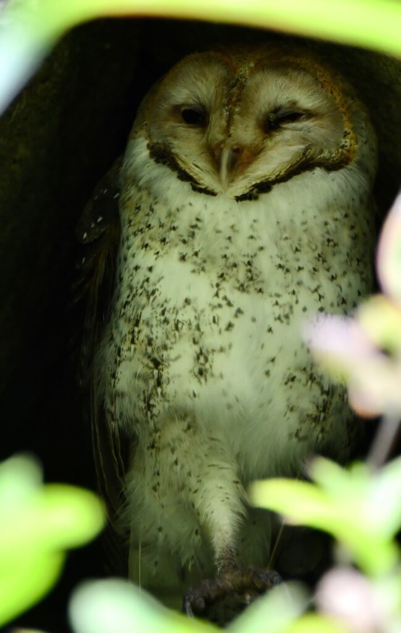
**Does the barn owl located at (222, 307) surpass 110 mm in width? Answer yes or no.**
yes

